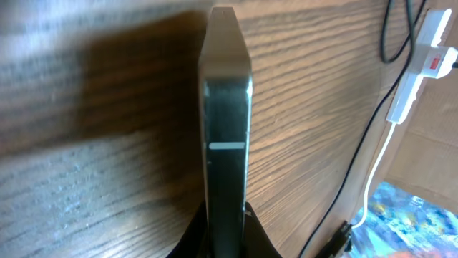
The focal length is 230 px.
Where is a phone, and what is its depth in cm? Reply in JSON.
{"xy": [228, 107], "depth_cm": 4.8}
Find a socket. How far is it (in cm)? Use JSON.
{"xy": [428, 53], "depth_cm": 39.0}
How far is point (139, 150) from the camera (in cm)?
10.6
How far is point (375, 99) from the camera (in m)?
0.36
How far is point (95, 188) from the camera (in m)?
0.10
